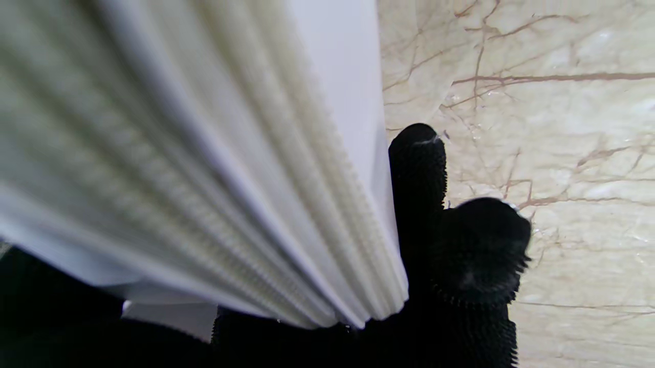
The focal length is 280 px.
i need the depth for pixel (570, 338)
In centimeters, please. 27.5 cm
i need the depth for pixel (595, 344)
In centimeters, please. 26.8 cm
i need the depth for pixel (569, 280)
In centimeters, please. 21.2 cm
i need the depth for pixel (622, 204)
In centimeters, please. 15.4 cm
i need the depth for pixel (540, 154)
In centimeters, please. 14.8 cm
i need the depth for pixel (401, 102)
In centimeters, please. 14.9 cm
